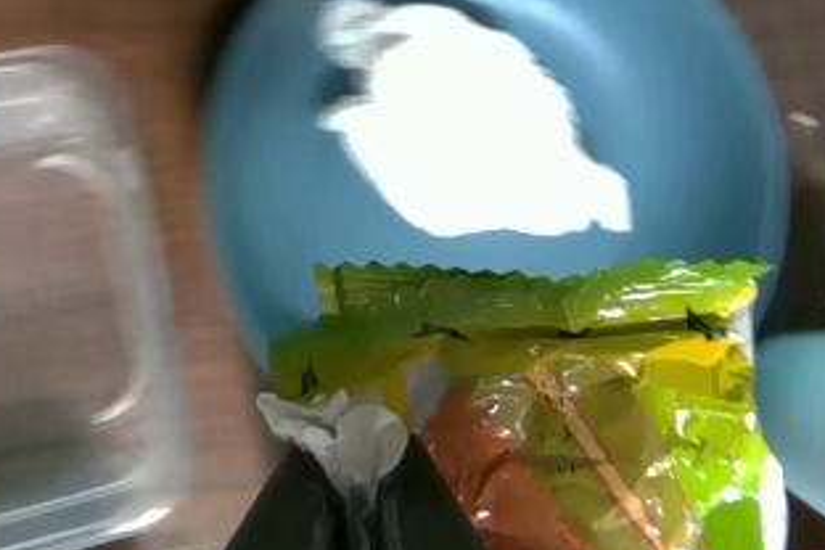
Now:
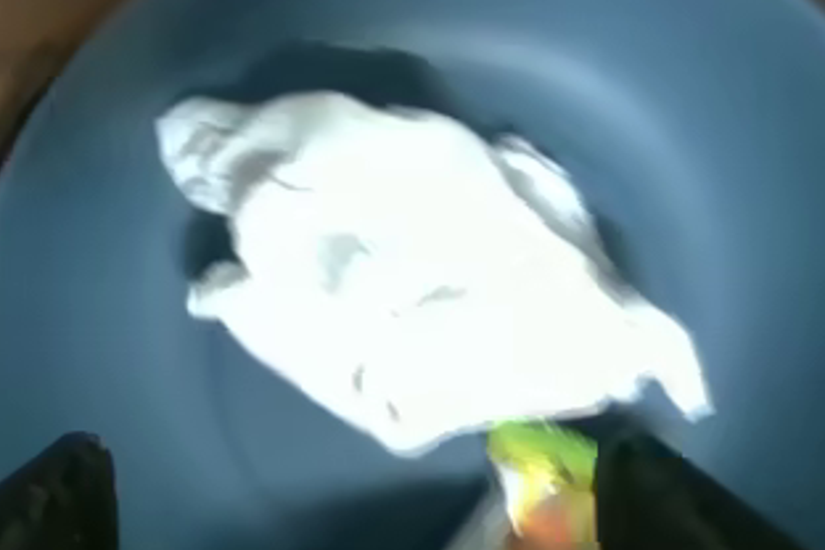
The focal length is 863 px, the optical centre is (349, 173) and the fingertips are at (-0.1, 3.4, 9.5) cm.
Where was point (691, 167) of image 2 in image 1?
[639, 98]
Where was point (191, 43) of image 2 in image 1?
out of view
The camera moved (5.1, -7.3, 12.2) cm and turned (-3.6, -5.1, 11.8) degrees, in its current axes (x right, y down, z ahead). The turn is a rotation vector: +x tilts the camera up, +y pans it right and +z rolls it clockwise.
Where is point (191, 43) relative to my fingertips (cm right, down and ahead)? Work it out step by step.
Match in image 1: out of view, so can't triangulate
Estimated depth ≈ 18.6 cm
Right of the camera = (x - centre x) · depth / focal length = (191 - 349) · 18.6 / 863 = -3.4 cm
Down from the camera = (y - centre y) · depth / focal length = (43 - 173) · 18.6 / 863 = -2.8 cm
Offset = (right, down, depth) - fingertips = (-3.4, -2.8, 18.6) - (-0.1, 3.4, 9.5) = (-3.3, -6.2, 9.1) cm
Would closing now pinch that exact spot? no
